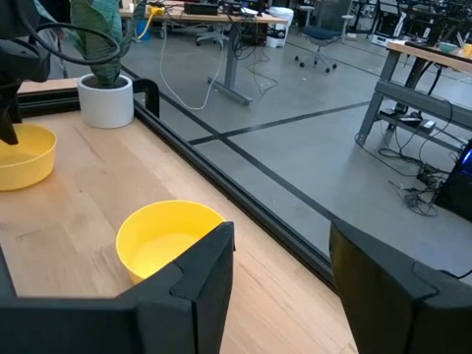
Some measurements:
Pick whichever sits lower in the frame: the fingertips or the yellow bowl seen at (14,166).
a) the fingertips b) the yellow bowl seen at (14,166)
a
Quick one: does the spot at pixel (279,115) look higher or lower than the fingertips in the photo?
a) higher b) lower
a
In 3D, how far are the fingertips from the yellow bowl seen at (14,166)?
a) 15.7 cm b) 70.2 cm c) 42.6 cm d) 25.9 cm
c
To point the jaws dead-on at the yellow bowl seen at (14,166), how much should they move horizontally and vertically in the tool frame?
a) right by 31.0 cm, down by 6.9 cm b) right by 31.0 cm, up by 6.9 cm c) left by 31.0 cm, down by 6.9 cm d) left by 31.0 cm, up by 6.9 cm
c
